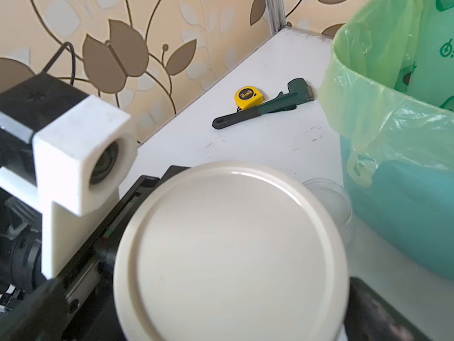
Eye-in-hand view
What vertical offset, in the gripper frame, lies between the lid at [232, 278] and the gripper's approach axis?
0.1 inches up
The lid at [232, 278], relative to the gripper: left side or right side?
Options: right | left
right
